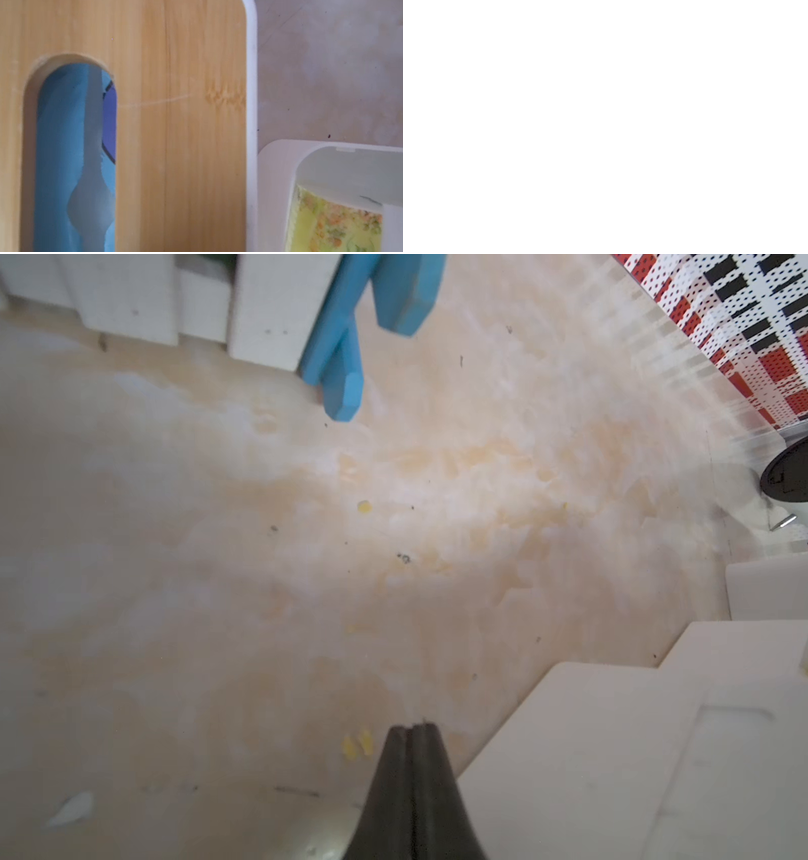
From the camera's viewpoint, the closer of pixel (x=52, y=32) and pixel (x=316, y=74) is pixel (x=52, y=32).
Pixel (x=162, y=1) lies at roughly 9 centimetres from the camera.
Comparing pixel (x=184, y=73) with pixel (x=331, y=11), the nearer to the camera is pixel (x=184, y=73).
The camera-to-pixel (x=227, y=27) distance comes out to 9 centimetres.
